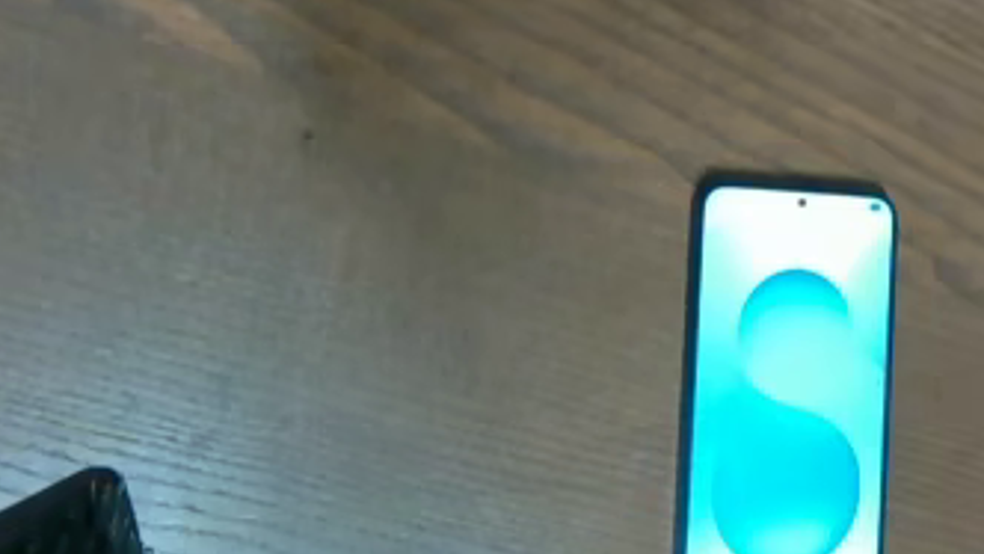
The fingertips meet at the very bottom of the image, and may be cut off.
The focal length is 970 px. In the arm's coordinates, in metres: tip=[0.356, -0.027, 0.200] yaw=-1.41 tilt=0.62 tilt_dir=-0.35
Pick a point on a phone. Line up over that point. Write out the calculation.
Phone: at (792, 232)
Where the gripper would land: (385, 359)
Gap right in the image ~ 0.131 m
Gap up in the image ~ 0.040 m
Image right, in the arm's axes = (cos(yaw), sin(yaw)) = (cos(-1.41), sin(-1.41)) = (0.160, -0.987)
Image up, in the arm's axes = (-sin(yaw), cos(yaw)) = (0.987, 0.160)
Move = gap right * image right + gap up * image up = 0.131 * (0.160, -0.987) + 0.040 * (0.987, 0.160) = (0.060, -0.123) m
Goal = tip + move = (0.356, -0.027) + (0.060, -0.123) = (0.416, -0.150) m
Length of the move = sqrt(0.060**2 + (-0.123)**2) = 0.137 m
Lined up before the move (within 0.02 m)? 0.137 >= 0.02, so no
